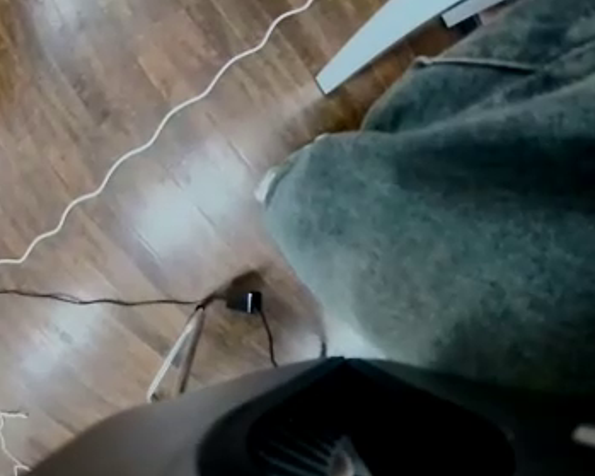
closer to camera: pixel column 346, row 17 or pixel column 306, row 331?
pixel column 346, row 17
Looking at this photo, what's the depth of pixel column 319, row 86?
70.5 cm
As seen in the photo, which lies farther from the camera: pixel column 104, row 106 or pixel column 251, row 333?
pixel column 251, row 333
Find the distance between pixel column 306, row 331 and pixel column 251, row 333.
20.8 cm
Depth to pixel column 324, row 5, please.
62.2 cm
